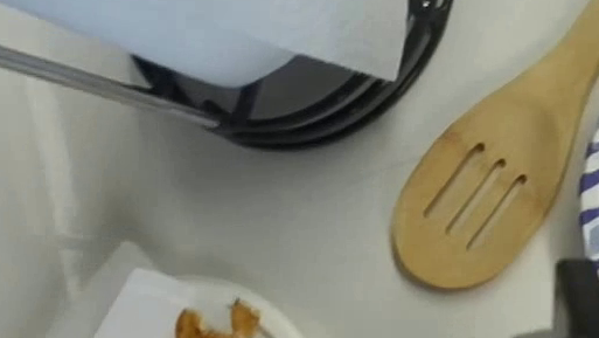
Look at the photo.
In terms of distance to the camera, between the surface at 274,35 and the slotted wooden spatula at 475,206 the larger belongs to the slotted wooden spatula at 475,206.
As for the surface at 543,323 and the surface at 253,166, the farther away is the surface at 253,166.
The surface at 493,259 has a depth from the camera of 0.36 m.
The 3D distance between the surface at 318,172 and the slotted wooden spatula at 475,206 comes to 0.08 m.
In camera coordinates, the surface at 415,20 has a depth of 0.37 m.
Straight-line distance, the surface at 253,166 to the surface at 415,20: 0.11 m.
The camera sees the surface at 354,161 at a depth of 0.40 m.
